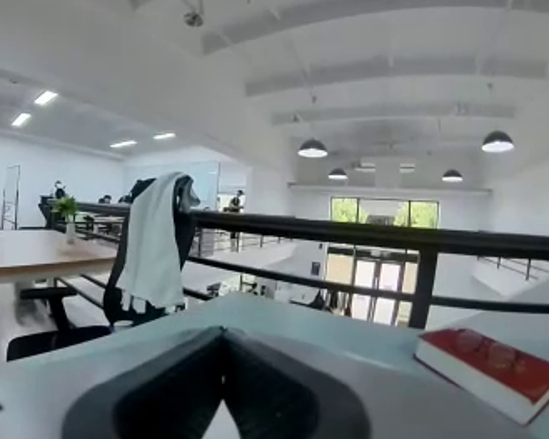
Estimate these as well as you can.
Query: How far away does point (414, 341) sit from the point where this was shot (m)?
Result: 0.56m.
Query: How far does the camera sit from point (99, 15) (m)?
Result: 2.00m.
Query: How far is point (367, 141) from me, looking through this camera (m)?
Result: 5.83m.
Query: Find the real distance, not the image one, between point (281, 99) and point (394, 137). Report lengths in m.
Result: 2.81m.
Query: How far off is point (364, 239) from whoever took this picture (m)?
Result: 0.85m.
